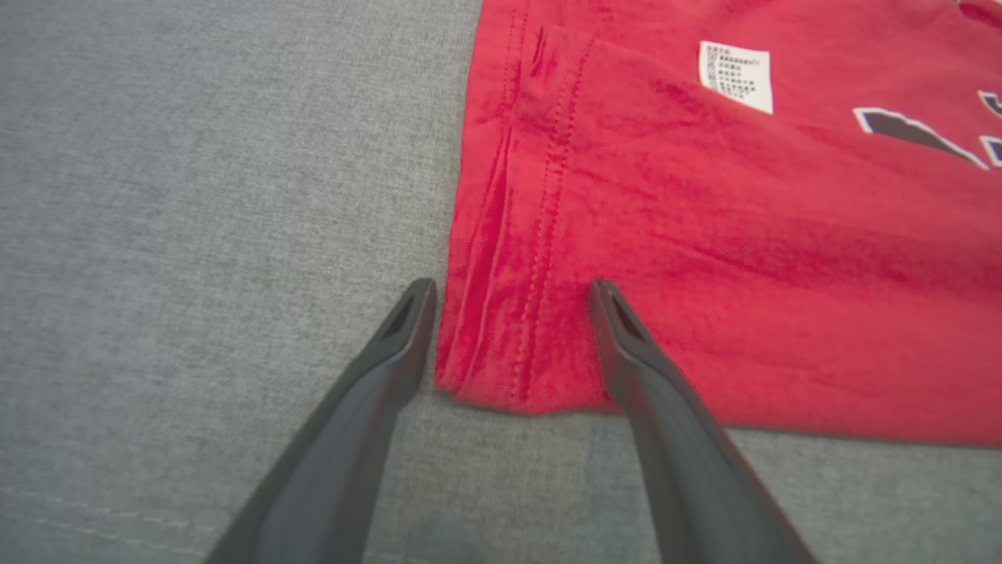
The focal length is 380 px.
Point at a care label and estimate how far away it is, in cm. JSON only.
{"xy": [736, 66], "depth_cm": 13.7}
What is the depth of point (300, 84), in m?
0.125
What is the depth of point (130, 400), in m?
0.088
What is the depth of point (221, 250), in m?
0.102
